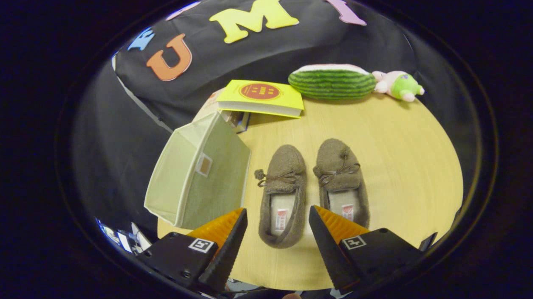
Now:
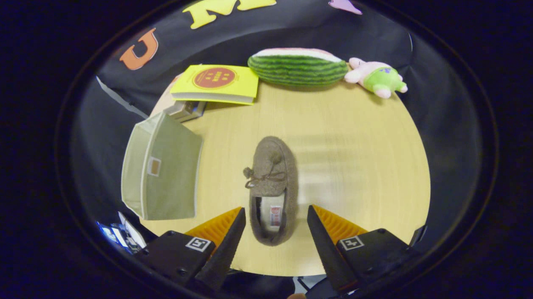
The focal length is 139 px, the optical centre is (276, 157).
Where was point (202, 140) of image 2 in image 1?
[250, 151]
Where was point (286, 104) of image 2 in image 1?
[332, 115]
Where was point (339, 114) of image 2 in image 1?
[380, 120]
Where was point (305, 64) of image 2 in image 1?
[345, 77]
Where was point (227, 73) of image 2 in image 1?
[271, 88]
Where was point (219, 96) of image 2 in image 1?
[268, 108]
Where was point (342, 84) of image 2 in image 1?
[374, 96]
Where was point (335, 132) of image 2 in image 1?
[381, 135]
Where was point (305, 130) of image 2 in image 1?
[357, 135]
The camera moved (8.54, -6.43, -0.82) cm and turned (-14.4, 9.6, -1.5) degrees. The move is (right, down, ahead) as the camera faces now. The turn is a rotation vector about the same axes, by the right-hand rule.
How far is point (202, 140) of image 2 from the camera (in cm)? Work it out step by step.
Match in image 1: (250, 151)
Lens distortion: too large to triangulate
Depth ≈ 38.1 cm
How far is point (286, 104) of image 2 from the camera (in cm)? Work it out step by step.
Match in image 1: (332, 115)
Lens distortion: too large to triangulate
Depth ≈ 36.6 cm
